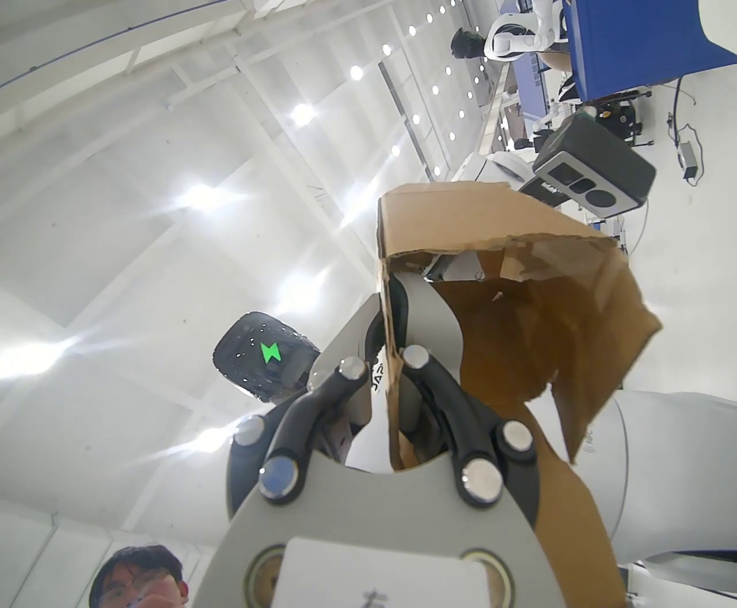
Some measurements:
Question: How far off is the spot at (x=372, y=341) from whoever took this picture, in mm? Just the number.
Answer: 103

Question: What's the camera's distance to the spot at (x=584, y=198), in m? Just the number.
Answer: 0.185

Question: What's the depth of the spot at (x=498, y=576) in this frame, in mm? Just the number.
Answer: 46

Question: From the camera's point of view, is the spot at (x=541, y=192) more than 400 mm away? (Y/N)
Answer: N.

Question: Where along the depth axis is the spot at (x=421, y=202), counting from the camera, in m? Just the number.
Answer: 0.132

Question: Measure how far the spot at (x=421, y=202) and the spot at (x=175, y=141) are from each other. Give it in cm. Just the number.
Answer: 460.0

